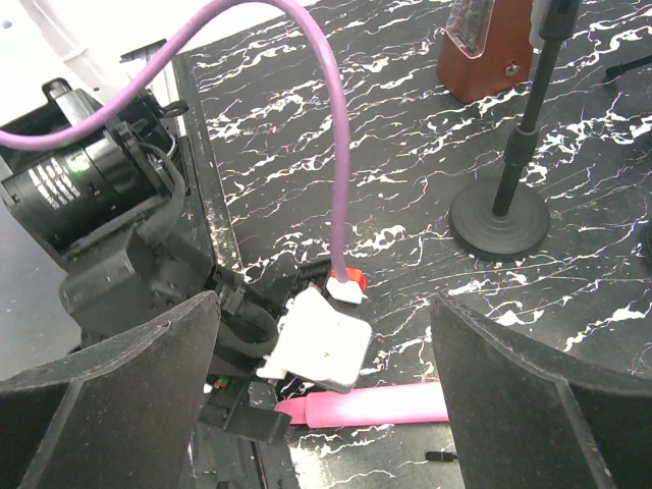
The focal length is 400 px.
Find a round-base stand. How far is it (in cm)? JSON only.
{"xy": [494, 238], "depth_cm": 43.8}
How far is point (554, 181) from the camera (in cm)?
47.5
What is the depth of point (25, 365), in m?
0.49
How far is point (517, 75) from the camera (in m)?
0.55
